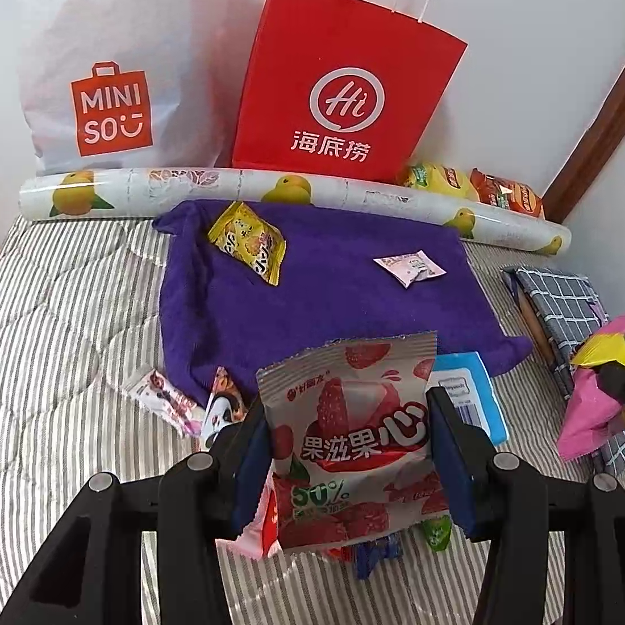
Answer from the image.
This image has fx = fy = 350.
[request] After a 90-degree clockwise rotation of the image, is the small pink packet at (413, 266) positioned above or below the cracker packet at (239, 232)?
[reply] below
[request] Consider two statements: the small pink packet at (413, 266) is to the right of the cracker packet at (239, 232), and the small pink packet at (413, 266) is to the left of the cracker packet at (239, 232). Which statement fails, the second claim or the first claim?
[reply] the second claim
